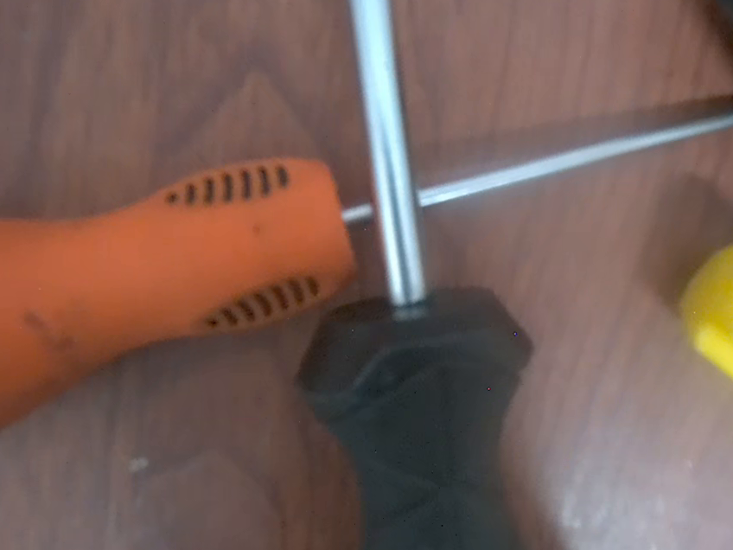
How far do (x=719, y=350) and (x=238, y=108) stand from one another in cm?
7.3

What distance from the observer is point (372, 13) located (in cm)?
8.0

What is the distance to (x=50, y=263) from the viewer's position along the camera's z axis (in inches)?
2.75

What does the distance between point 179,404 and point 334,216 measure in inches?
1.53

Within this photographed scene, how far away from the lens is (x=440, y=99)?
0.083m

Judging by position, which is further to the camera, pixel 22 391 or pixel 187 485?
pixel 187 485

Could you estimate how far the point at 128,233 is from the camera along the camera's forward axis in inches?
2.80

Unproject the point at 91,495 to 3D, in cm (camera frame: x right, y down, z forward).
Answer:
(-4.0, 3.1, 9.3)

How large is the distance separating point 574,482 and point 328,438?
0.134 ft

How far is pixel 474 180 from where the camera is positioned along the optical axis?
0.083m

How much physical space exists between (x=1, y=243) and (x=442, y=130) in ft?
0.176

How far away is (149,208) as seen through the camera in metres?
0.073

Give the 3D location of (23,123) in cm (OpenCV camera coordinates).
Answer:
(-4.3, -1.8, 8.6)

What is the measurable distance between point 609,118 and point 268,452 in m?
0.070

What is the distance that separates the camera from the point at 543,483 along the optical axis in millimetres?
91

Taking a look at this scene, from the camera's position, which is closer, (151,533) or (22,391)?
(22,391)

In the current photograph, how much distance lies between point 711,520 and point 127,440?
9.6cm

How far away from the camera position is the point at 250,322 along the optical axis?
7.7 cm

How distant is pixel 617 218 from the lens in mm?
84

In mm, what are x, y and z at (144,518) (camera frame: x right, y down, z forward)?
(-33, 35, 93)
